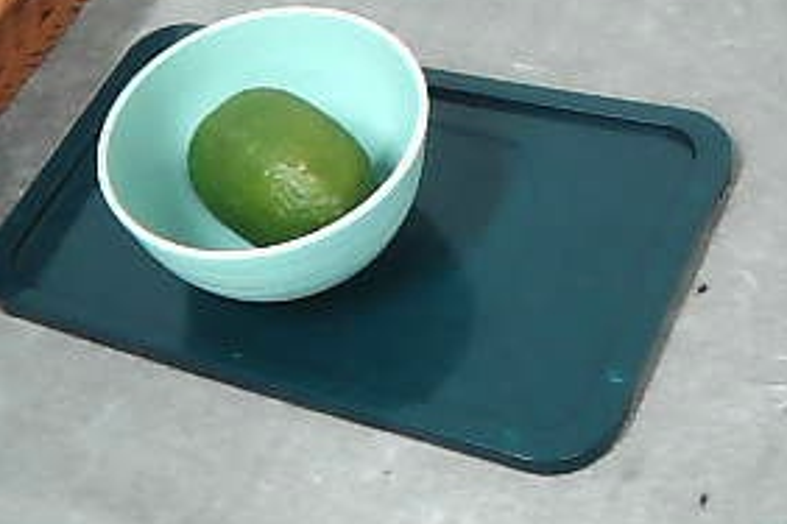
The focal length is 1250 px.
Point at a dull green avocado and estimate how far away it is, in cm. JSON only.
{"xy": [277, 165], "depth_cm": 43.9}
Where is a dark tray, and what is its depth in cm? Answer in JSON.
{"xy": [590, 313], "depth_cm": 44.3}
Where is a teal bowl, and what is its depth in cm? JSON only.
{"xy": [138, 185], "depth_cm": 45.8}
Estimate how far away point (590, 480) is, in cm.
41.2
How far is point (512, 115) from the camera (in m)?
0.503
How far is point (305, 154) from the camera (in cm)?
43.8
